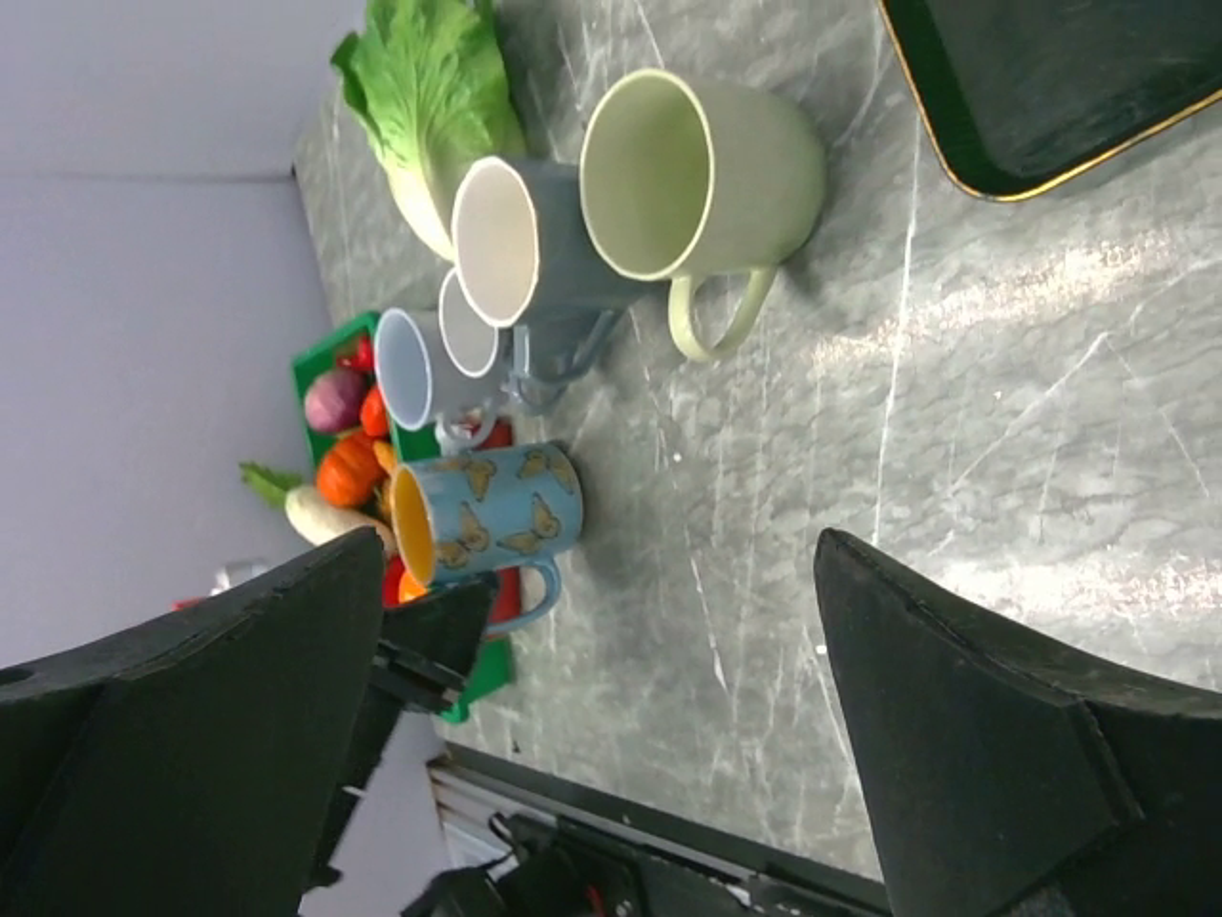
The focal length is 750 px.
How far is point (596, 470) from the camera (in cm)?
53.9
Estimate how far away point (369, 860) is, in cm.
84.4
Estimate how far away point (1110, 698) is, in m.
0.067
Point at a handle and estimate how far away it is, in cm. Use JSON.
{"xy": [684, 287], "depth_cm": 33.7}
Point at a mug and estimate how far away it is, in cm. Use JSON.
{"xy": [711, 195], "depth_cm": 30.0}
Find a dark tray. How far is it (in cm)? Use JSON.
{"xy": [1033, 90], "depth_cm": 28.2}
